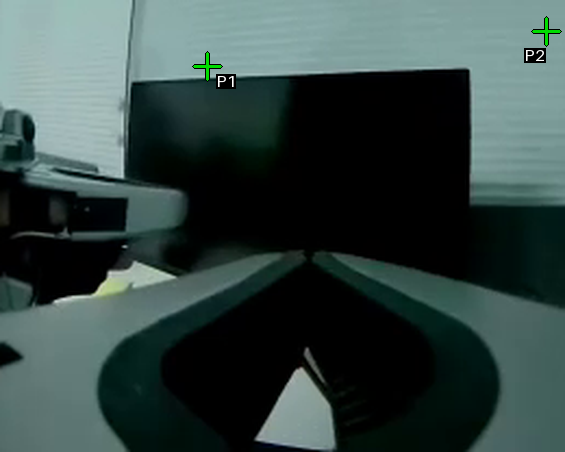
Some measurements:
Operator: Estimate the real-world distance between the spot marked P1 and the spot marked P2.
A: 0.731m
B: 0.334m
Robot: A: 0.731m
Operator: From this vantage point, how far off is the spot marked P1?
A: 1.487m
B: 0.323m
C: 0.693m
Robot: C: 0.693m
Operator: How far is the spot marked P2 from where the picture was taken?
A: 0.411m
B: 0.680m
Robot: A: 0.411m
